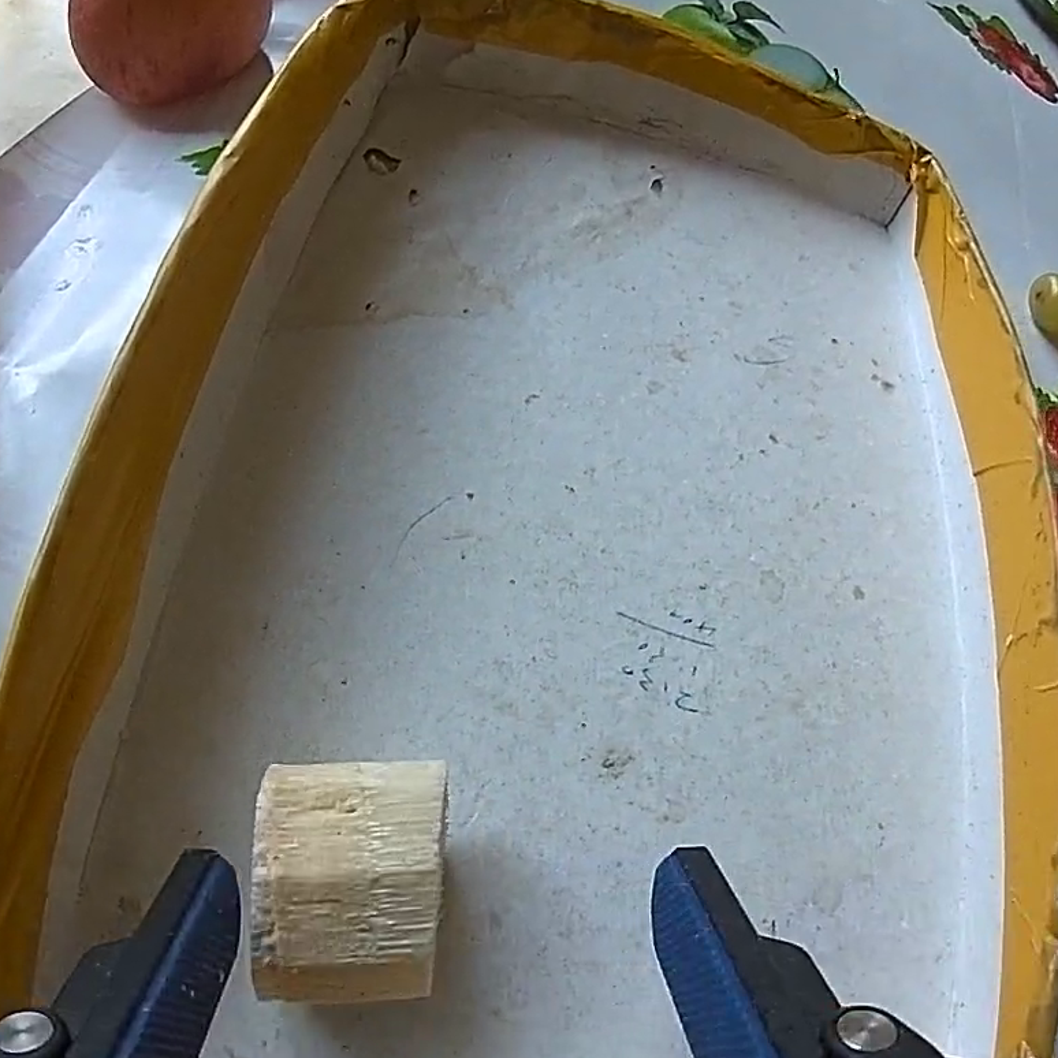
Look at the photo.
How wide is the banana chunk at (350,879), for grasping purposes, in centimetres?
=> 3 centimetres
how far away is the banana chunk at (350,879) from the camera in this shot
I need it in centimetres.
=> 12 centimetres
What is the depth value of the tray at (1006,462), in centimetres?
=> 17 centimetres
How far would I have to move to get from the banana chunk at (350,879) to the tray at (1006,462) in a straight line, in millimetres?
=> 178 millimetres
